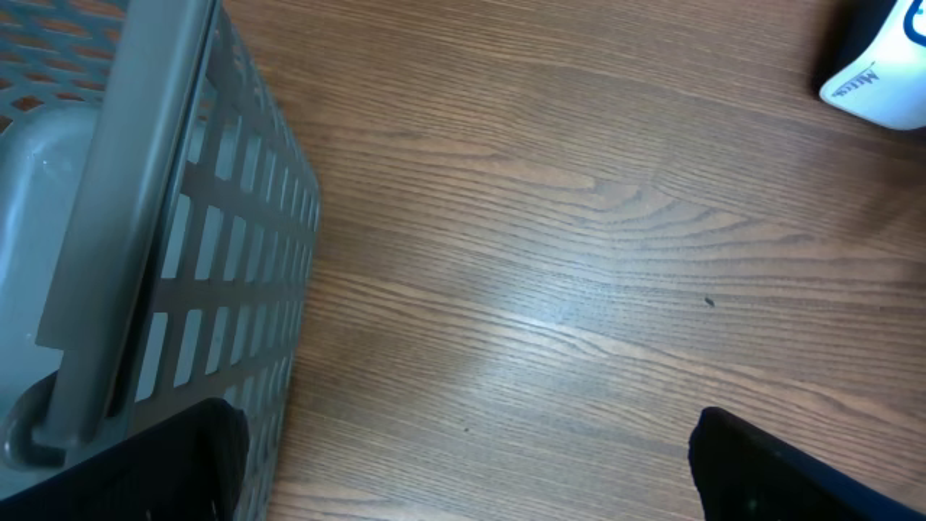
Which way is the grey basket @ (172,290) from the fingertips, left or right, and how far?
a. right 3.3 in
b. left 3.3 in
b
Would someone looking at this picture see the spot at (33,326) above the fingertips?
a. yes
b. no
a
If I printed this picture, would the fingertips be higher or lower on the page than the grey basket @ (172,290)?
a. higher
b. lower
b
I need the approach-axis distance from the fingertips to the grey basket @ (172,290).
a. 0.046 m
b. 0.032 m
a
